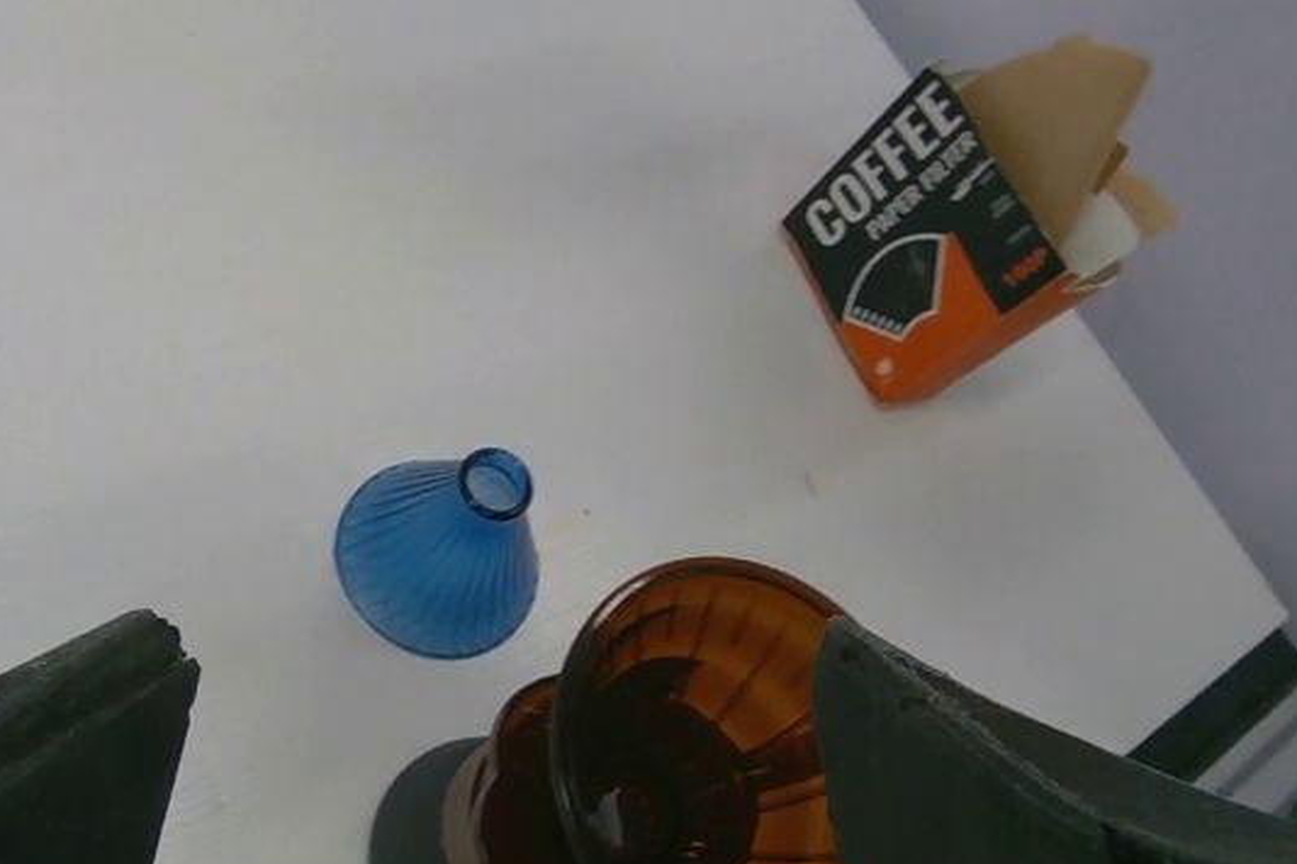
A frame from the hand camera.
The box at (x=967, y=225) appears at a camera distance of 21.5in.
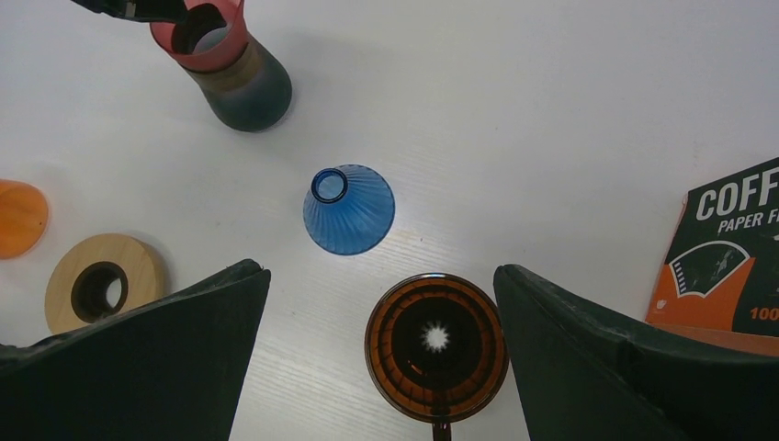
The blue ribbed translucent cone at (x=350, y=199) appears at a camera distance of 14.3in.
